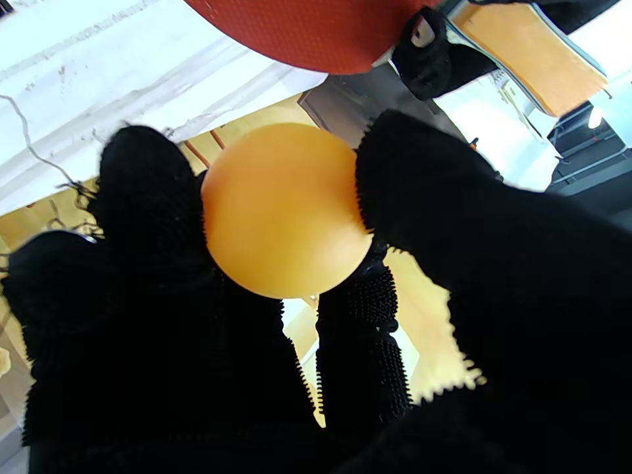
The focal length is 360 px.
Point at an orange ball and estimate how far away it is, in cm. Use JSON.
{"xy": [289, 239], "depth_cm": 9.0}
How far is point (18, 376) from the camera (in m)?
0.41
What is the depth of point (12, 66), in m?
0.27
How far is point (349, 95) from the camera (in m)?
0.97
